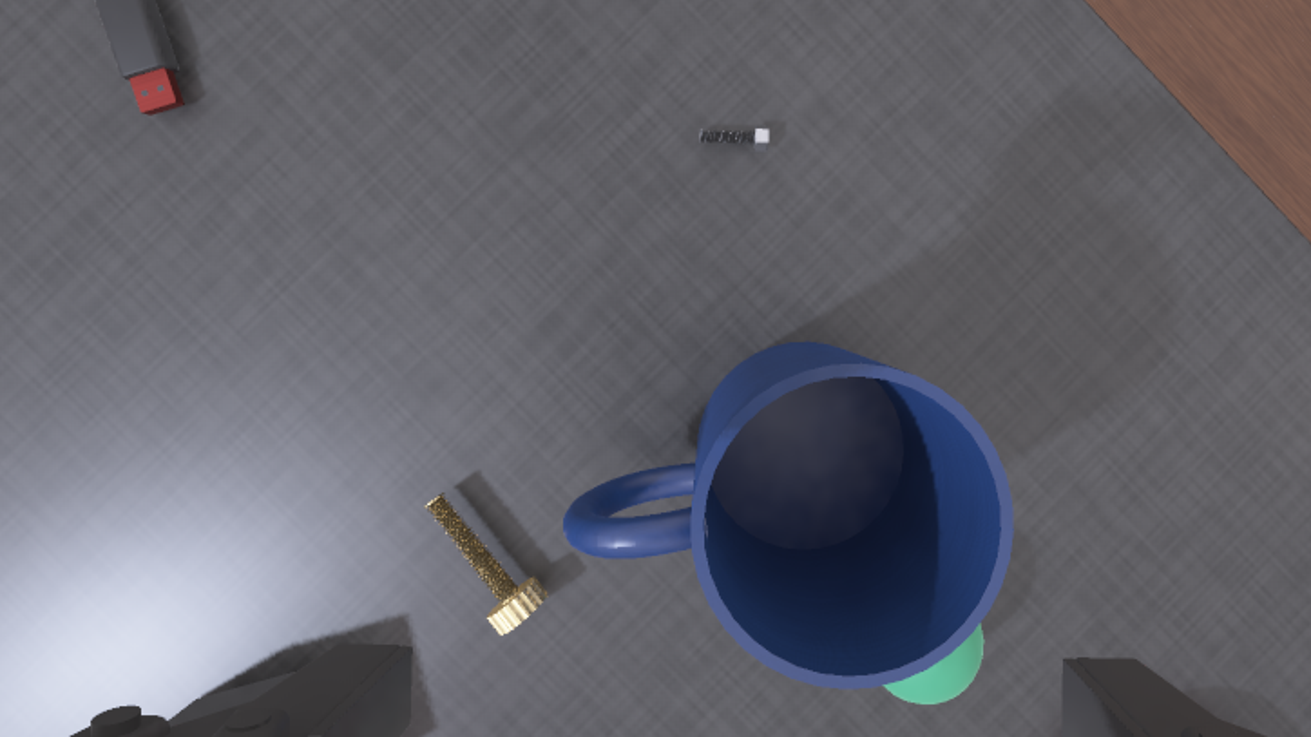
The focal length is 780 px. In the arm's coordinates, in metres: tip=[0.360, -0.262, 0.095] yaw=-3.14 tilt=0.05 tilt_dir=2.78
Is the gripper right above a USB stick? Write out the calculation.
USB stick: pixel (136, 37)
Spot straight below the gripper: (721, 470)
Error right in the picture ≈ -0.195 m
Error up in the picture ≈ 0.140 m
Picture right, in the arm's axes = (cos(yaw), sin(yaw)) = (cos(-3.14), sin(-3.14)) = (-1.000, -0.002)
Picture up, in the arm's axes = (-sin(yaw), cos(yaw)) = (0.002, -1.000)
Move = error right × picture right + error up × picture up = -0.195 × (-1.000, -0.002) + 0.140 × (0.002, -1.000) = (0.195, -0.140) m
Target = tip + move = (0.360, -0.262) + (0.195, -0.140) = (0.555, -0.402) m
Distance to move = √(0.195² + (-0.140)²) = 0.240 m
Lined up (within 0.02 m)? 0.240 ≥ 0.02, so no
